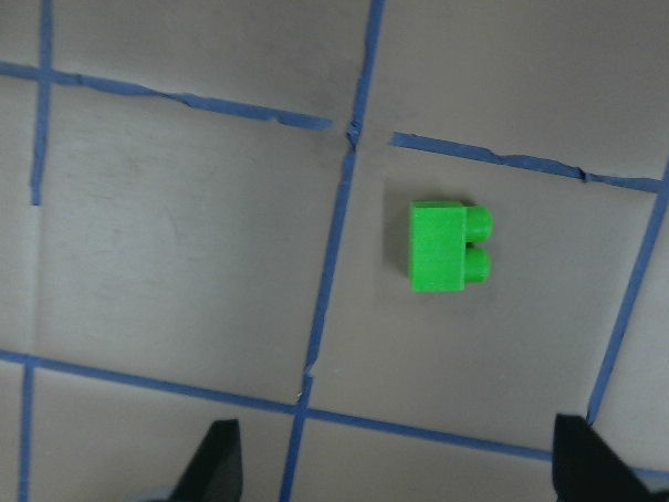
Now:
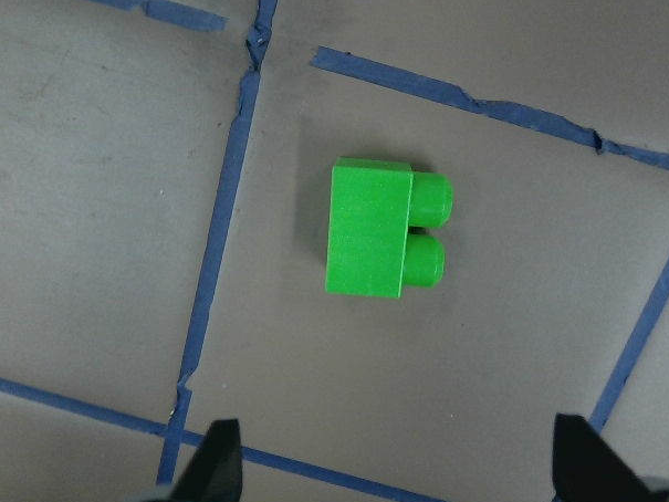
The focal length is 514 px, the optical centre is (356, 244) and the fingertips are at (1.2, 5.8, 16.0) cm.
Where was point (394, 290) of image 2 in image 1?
[458, 286]
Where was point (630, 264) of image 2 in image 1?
[615, 254]
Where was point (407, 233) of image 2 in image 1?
[465, 247]
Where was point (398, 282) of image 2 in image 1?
[461, 280]
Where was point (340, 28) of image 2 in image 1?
[407, 119]
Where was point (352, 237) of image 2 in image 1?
[427, 252]
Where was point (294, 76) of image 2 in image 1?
[379, 152]
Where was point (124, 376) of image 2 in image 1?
[264, 371]
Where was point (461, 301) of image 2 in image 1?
[502, 291]
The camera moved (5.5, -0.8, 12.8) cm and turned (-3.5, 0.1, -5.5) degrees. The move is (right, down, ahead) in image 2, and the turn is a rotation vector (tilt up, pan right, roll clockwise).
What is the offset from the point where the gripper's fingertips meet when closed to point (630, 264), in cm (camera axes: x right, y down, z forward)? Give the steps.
Same point in image 1: (615, 254)
Lens distortion: small
With the camera's turn undone = (615, 254) rotated by (3.5, -0.1, 5.5) degrees = (613, 247)
Parallax in x = 613 - 630 = -17 px
Pixels from centre = 613 - 356 = 257 px
Depth = (focal length × move right - pixels from centre × move ahead) / parallax = (514 × 5.5 - 257 × 12.8) / (-17) = (2827 - 3289.6) / (-17) = -462.6 / (-17) = 27.2 cm
Right of the camera = (x - centre x) × depth / focal length = (630 - 356) × 27.2 / 514 = 14.5 cm
Down from the camera = (y - centre y) × depth / focal length = (264 - 244) × 27.2 / 514 = 1.1 cm
From the fingertips = (right, down, depth) - fingertips = (14.5, 1.1, 27.2) - (1.2, 5.8, 16.0) = (13.3, -4.7, 11.2) cm
If I closed now, would that point be between the fingertips? no
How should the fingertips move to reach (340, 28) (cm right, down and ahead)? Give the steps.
Same point in image 1: (407, 119)
Lens distortion: small
With the camera's turn undone = (407, 119) rotated by (3.5, -0.1, 5.5) degrees = (420, 91)
Parallax in x = 420 - 340 = 80 px
Pixels from centre = 420 - 356 = 64 px
Depth = (focal length × move right - pixels from centre × move ahead) / parallax = (514 × 5.5 - 64 × 12.8) / 80 = (2827 - 819.2) / 80 = 2007.8 / 80 = 25.1 cm
Right of the camera = (x - centre x) × depth / focal length = (340 - 356) × 25.1 / 514 = -0.8 cm
Down from the camera = (y - centre y) × depth / focal length = (28 - 244) × 25.1 / 514 = -10.5 cm
From the fingertips = (right, down, depth) - fingertips = (-0.8, -10.5, 25.1) - (1.2, 5.8, 16.0) = (-2.0, -16.3, 9.1) cm
If I closed now, would that point be between the fingertips? no
